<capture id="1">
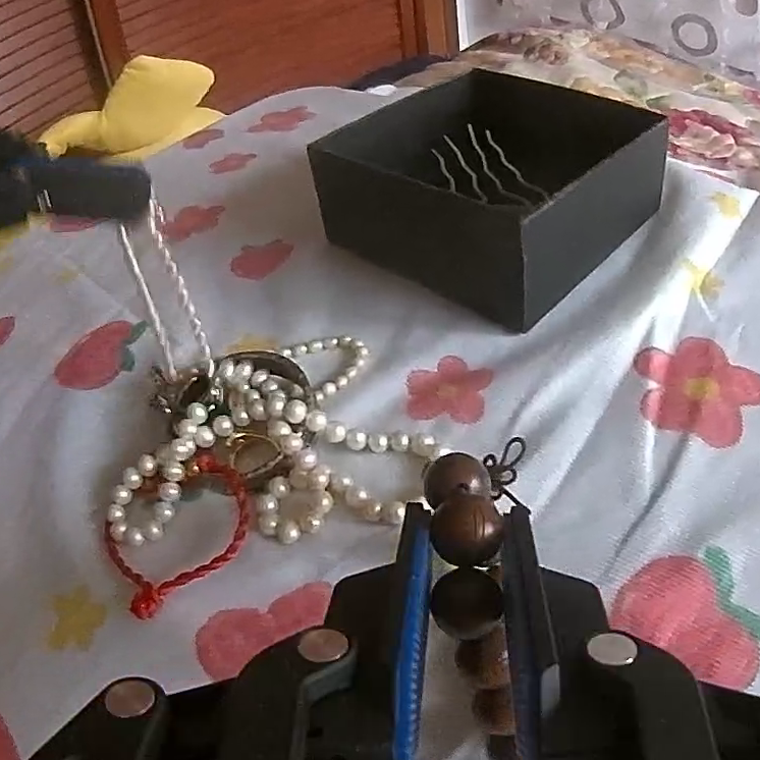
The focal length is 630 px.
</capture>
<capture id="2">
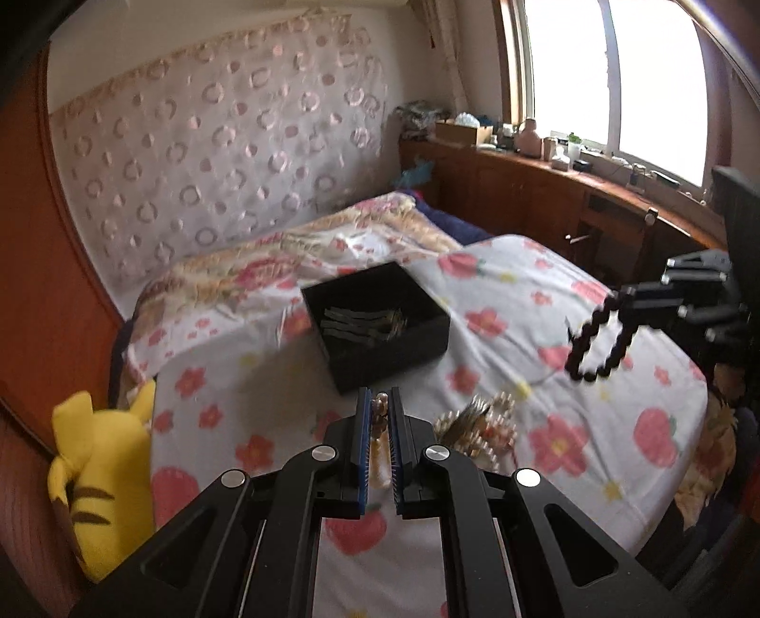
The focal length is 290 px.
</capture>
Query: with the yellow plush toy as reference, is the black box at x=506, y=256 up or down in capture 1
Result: down
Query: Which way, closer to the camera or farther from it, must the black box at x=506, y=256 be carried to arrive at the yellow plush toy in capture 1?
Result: farther
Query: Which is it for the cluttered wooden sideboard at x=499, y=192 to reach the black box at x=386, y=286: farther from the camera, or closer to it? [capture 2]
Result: closer
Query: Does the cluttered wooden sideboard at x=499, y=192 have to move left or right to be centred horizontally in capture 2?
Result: left
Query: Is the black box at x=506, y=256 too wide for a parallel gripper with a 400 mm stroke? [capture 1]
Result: no
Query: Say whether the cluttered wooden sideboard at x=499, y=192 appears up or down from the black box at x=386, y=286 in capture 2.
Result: up
